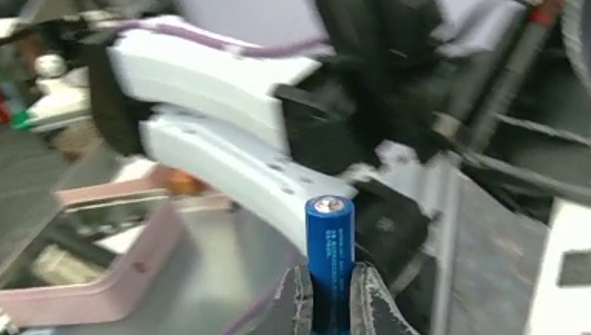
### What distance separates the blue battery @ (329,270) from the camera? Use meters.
0.135

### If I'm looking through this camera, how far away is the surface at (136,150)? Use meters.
0.605

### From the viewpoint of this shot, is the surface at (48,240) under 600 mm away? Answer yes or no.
No.

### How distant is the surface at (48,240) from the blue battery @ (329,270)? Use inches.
31.9

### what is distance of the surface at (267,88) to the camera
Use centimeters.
46.3

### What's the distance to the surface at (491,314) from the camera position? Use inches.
22.8

